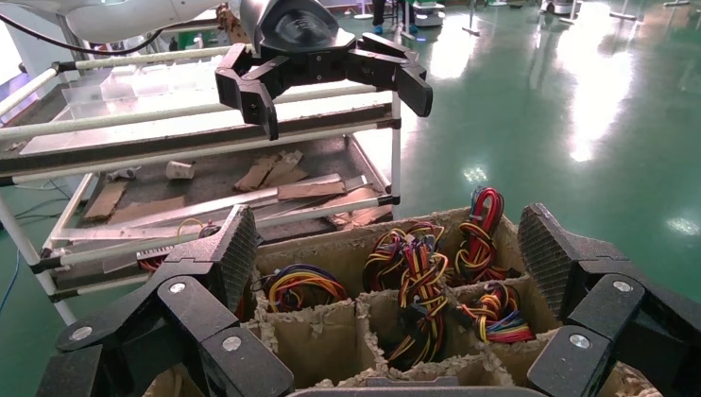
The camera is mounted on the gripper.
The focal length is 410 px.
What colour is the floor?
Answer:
The floor is green.
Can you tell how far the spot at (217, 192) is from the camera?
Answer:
The camera is separated from the spot at (217, 192) by 5 ft.
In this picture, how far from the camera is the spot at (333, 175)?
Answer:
The spot at (333, 175) sits 5 ft from the camera.
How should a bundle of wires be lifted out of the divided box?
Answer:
Grip the bundle's middle, lift gently
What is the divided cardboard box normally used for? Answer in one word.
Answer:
Storage
